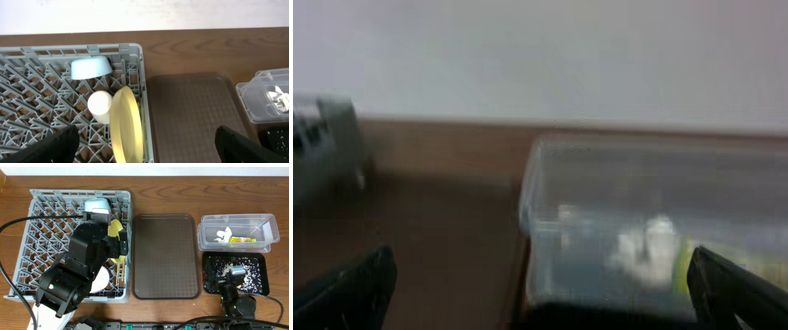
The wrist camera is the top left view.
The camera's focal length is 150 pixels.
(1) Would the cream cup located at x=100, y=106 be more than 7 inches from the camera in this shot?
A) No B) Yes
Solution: B)
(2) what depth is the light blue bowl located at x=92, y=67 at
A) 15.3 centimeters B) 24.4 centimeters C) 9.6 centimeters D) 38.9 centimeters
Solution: D)
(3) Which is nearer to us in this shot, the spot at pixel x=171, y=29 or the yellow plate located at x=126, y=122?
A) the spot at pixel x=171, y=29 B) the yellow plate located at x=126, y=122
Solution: B)
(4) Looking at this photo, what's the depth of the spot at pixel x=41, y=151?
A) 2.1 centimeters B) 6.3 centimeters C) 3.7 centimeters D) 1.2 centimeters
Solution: B)
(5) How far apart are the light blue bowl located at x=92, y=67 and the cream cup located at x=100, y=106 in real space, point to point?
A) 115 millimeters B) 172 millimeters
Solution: A)
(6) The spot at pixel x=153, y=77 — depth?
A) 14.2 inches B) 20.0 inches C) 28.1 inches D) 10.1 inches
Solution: B)
